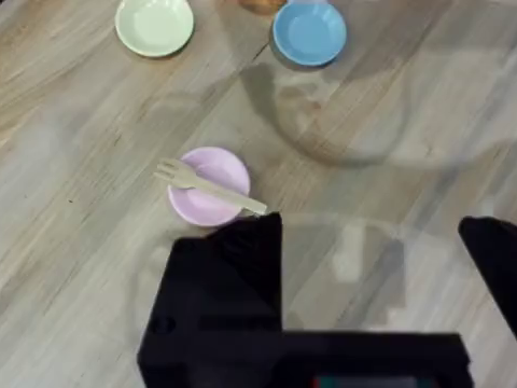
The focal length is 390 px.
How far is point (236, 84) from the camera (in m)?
0.415
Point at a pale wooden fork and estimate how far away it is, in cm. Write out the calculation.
Position in the image: (175, 171)
Endpoints: (159, 164), (254, 213)
Size in pixels = √((254 − 159)² + (213 − 164)²) = 107 px
Physical size ≈ 10.5 cm
Depth = focal length × physical size / size in pixels = 390 × 10.5 / 107 = 38.3 cm
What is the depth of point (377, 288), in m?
0.391
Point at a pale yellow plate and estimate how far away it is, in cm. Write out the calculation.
Position in the image: (153, 22)
Endpoints: (116, 28), (193, 28)
Size in pixels = 193 − 116 = 77 px
Physical size ≈ 7.8 cm
Depth = focal length × physical size / size in pixels = 390 × 7.8 / 77 = 39.5 cm
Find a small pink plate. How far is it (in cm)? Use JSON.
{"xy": [215, 163], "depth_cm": 39.2}
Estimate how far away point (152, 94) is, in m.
0.406
